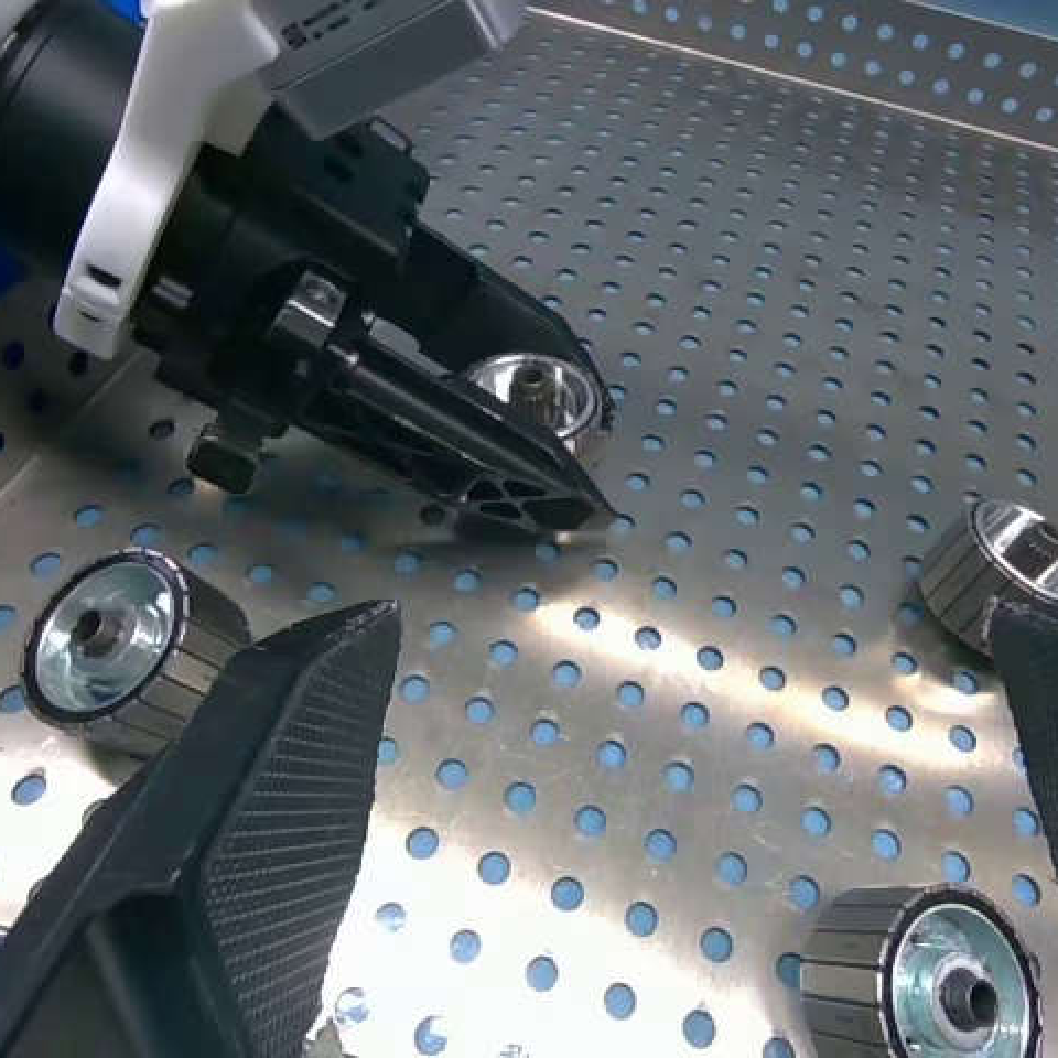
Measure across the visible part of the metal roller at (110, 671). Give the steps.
Real size: about 3.5 cm
Opposite edges: (66, 730), (186, 572)
Apparent size = sqrt((186 - 66)^2 + (730 - 572)^2) = 198 px
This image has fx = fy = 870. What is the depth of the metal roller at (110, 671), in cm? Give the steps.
Distance from the camera = focal length * real size / apparent size = 870 * 3.5 / 198 = 15.4 cm
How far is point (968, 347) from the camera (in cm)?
30.8
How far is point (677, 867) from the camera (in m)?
0.182
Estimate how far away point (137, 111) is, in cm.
13.7
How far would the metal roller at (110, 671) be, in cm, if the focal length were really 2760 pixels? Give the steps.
Distance from the camera = focal length * real size / apparent size = 2760 * 3.5 / 198 = 48.8 cm
